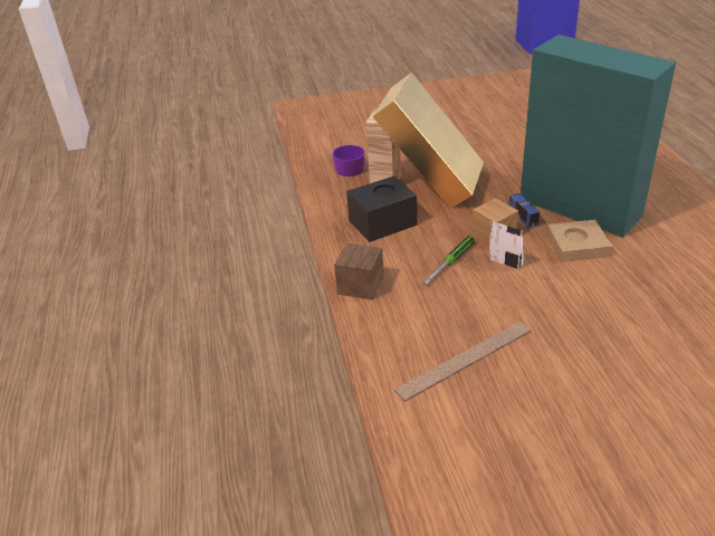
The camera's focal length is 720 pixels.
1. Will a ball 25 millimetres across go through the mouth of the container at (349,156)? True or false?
true
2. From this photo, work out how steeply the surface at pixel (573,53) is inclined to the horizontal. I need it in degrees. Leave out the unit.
1
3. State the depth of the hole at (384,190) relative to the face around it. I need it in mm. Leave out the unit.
4
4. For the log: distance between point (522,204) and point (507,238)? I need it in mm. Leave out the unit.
109
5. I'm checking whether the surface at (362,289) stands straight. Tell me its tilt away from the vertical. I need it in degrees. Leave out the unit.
0
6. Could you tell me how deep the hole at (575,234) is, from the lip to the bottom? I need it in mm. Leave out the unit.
7
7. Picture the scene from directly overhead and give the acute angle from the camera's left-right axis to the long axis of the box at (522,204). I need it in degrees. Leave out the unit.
69
